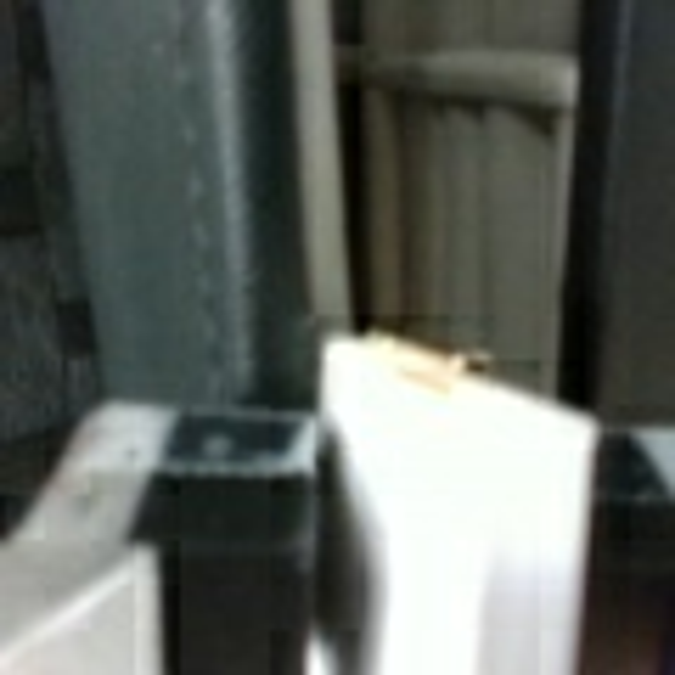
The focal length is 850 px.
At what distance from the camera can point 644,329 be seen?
67 millimetres

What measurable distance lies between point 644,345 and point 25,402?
1.163ft

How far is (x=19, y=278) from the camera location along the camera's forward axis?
351mm

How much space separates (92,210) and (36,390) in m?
0.211

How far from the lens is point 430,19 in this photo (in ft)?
0.386

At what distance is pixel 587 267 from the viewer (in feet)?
0.211

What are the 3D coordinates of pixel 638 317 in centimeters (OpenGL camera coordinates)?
(2.1, 0.4, -6.6)

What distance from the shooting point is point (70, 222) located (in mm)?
354

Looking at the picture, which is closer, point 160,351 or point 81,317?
point 160,351

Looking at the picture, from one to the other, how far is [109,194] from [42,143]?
0.193m

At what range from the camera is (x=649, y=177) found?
0.208 feet

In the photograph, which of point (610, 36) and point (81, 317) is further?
point (81, 317)

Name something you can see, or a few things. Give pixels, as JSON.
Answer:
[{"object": "slab", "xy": [452, 509]}]

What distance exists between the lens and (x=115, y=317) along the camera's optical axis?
0.184 metres

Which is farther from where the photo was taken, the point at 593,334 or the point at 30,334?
the point at 30,334

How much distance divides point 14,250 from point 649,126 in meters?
0.327

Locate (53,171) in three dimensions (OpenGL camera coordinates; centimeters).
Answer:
(-12.5, 7.8, -34.6)

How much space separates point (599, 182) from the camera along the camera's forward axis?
6.3 cm
